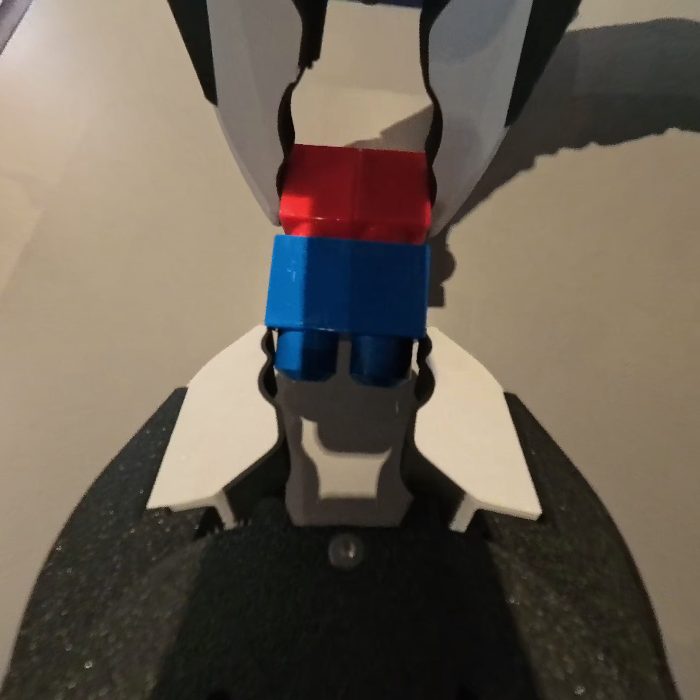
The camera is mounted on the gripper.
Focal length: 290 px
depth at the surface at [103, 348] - 7 inches
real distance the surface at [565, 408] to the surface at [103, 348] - 11 inches
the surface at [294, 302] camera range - 5 inches
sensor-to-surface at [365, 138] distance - 9 inches
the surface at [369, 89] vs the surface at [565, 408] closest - the surface at [565, 408]
